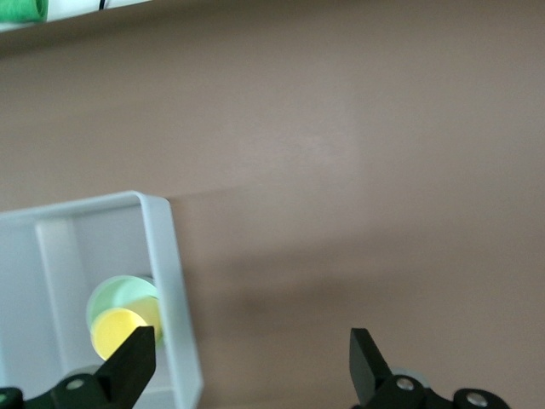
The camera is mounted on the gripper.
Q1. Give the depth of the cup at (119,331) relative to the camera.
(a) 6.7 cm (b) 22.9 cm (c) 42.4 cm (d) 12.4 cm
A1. c

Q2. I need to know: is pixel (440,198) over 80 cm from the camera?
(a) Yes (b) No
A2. b

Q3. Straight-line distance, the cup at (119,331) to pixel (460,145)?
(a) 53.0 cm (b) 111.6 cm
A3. a

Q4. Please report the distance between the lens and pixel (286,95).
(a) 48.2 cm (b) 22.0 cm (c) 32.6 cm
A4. a

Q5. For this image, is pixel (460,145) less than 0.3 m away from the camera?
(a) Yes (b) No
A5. b

